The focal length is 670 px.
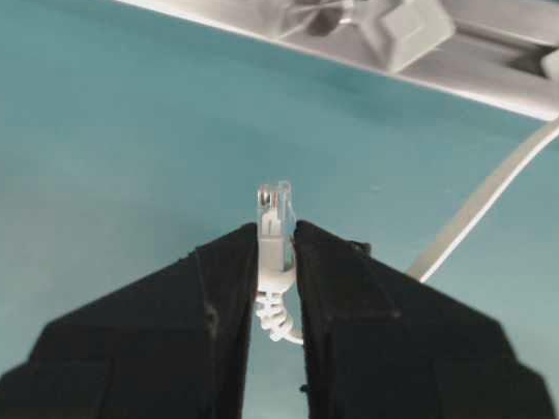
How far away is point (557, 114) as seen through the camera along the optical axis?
179 millimetres

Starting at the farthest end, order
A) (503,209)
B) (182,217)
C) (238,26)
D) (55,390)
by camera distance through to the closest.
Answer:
(182,217) → (503,209) → (238,26) → (55,390)

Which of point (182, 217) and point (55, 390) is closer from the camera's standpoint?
point (55, 390)

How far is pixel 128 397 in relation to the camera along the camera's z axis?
0.237 ft

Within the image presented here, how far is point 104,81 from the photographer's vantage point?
0.234 metres

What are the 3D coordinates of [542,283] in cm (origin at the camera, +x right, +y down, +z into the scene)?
(8.8, 2.5, 22.3)

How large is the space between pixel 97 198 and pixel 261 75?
0.076m

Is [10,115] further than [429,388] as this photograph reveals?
Yes

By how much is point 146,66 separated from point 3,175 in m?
0.071

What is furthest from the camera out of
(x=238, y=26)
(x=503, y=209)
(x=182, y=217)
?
(x=182, y=217)

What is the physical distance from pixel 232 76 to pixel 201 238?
0.059 meters

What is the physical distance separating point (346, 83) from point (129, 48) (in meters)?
0.075

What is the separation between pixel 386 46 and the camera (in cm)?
17.9

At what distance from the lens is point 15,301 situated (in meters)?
0.264

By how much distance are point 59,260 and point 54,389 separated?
0.633 feet

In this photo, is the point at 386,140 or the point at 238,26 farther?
the point at 386,140

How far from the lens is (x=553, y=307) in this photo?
224mm

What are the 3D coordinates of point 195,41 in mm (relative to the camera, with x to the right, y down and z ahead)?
(-28, -56, 225)

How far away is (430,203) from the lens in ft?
0.733

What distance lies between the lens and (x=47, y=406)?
0.228ft

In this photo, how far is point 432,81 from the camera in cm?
18.4

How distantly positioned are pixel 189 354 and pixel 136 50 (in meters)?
0.171

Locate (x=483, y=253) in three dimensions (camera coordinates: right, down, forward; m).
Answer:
(0.068, 0.015, 0.224)
